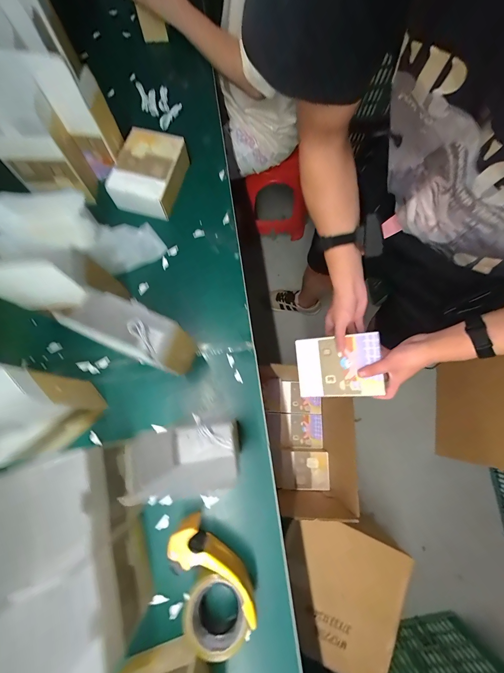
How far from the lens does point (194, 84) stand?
77.3cm

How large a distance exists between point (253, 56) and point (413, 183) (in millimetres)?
243

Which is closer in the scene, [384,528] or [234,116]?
[234,116]

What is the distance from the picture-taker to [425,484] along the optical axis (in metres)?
1.199

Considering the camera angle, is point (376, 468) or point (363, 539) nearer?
point (363, 539)

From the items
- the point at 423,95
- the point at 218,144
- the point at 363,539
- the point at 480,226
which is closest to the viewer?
the point at 423,95

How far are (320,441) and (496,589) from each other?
90.5cm

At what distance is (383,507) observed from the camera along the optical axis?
1.139 metres

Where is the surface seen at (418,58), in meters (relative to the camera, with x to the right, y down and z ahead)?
(0.132, -0.220, 0.218)

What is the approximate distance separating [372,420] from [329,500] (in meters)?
0.590

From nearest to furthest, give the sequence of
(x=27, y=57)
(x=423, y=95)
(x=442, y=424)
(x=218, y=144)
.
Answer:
(x=423, y=95) < (x=27, y=57) < (x=218, y=144) < (x=442, y=424)

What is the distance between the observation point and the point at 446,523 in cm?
113.8

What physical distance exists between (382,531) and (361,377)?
0.946 meters

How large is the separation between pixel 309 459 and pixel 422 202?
2.690 ft

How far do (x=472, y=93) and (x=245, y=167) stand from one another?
84.8 cm

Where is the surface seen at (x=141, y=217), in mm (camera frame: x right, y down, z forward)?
(-276, -296, 687)

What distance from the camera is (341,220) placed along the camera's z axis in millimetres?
463

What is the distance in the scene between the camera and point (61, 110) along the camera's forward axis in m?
0.578

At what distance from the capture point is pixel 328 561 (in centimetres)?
80.0

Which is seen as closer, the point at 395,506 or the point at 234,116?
the point at 234,116

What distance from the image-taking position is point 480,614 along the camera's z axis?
3.392ft

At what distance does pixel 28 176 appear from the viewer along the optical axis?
21.18 inches

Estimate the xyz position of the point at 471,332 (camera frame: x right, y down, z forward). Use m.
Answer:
(0.333, -0.006, 0.418)
